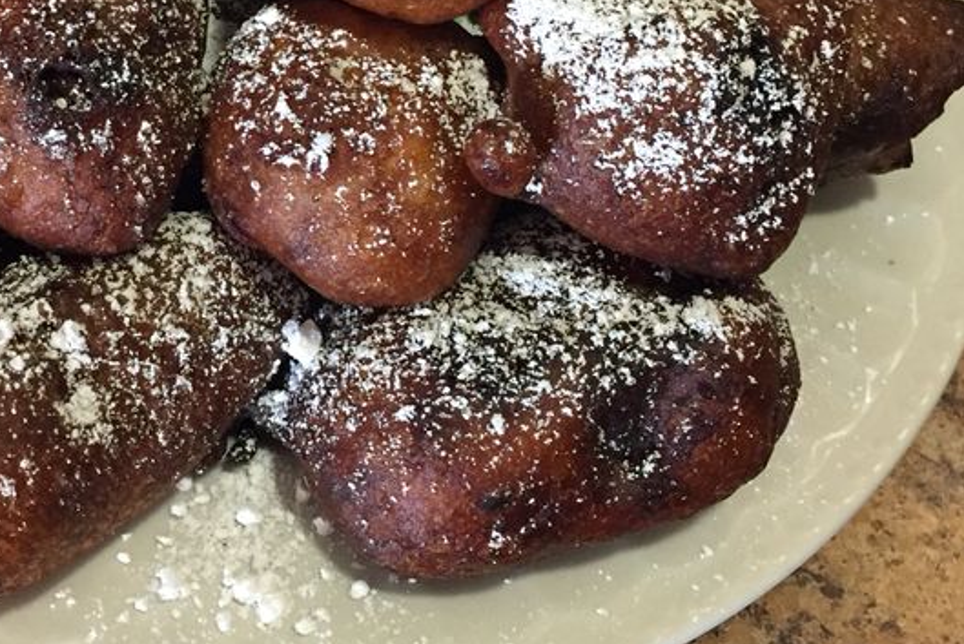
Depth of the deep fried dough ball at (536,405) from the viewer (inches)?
15.8 in
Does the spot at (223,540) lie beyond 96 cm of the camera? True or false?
false
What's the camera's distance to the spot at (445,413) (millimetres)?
402 mm
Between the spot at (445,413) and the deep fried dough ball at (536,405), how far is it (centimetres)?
1.6 cm
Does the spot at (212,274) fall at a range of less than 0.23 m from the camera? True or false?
false
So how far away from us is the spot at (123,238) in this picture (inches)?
16.1 in
